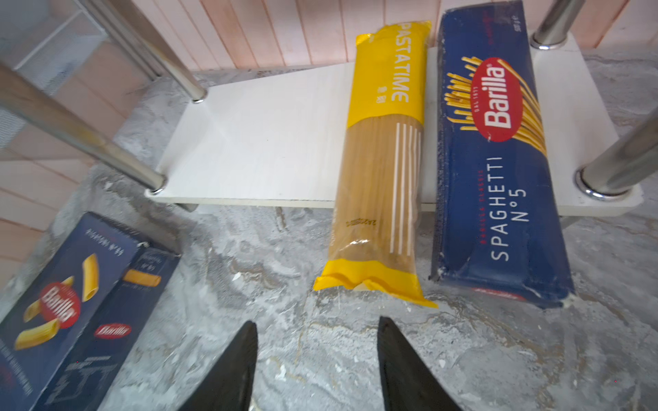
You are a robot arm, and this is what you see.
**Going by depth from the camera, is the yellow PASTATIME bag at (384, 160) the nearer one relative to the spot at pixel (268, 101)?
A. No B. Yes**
B.

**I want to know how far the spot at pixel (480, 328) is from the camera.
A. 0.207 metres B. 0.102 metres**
A.

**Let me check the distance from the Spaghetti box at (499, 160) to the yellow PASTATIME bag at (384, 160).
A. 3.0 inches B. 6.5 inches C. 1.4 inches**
A.

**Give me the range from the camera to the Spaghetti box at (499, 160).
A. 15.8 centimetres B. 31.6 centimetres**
A.

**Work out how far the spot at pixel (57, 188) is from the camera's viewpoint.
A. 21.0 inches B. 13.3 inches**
A.

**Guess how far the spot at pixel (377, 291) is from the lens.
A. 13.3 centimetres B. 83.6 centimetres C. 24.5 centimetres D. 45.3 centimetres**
C.

